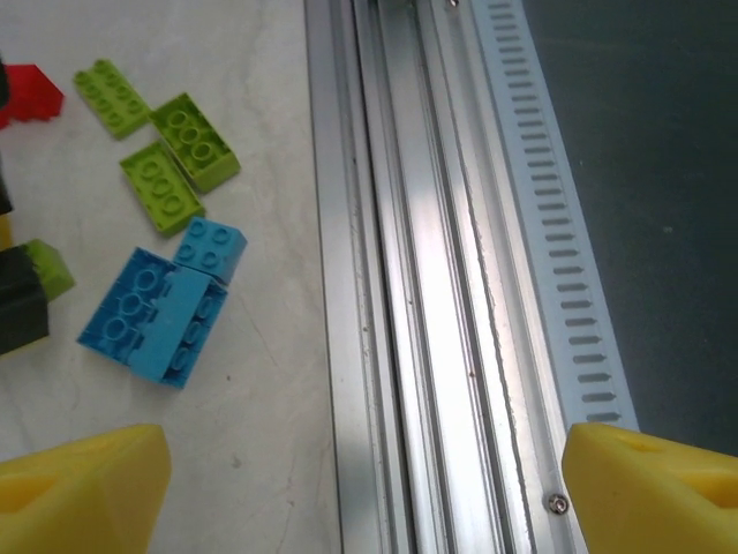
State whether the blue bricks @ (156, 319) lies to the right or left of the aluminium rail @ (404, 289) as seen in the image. Left.
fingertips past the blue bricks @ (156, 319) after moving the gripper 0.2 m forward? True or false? True.
